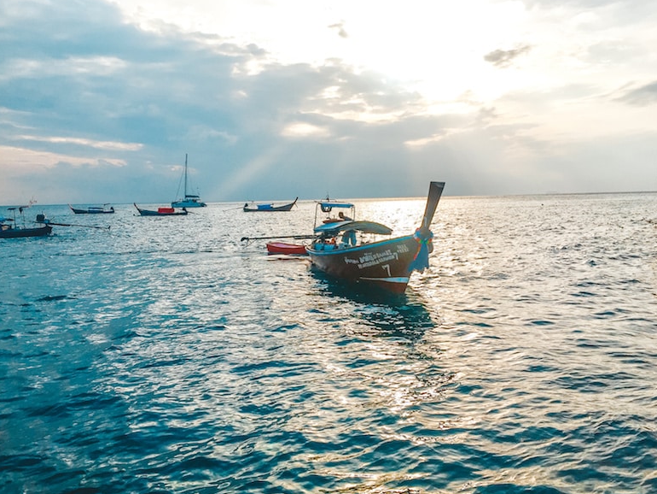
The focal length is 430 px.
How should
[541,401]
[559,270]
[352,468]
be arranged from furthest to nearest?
[559,270]
[541,401]
[352,468]

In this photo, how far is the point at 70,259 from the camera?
43.6 metres

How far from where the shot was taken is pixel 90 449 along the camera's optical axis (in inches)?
346

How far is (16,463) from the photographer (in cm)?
826

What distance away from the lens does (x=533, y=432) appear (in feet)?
28.9

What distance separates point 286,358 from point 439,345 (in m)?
5.40

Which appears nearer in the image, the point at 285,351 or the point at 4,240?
the point at 285,351

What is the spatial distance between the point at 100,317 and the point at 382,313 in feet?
43.5

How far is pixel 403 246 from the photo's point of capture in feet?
75.7

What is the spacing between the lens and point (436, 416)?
31.9ft

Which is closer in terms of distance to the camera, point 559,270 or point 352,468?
point 352,468

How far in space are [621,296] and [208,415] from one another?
2105 centimetres

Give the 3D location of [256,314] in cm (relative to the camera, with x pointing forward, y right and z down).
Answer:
(2054, -342, 323)

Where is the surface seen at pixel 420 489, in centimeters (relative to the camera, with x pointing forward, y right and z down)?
(715, 152, 402)

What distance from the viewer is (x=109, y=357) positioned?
14.6 meters

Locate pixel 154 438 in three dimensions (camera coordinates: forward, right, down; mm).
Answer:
(9122, -3655, 4039)

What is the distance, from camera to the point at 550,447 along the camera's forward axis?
8.23 m

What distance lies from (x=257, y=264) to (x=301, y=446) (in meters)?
30.2

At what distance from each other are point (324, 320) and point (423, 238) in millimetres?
7113

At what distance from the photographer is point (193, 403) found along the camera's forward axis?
10.8m

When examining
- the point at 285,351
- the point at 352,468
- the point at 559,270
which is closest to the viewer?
the point at 352,468

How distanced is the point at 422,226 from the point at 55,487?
59.5 feet

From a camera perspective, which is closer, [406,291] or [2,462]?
[2,462]
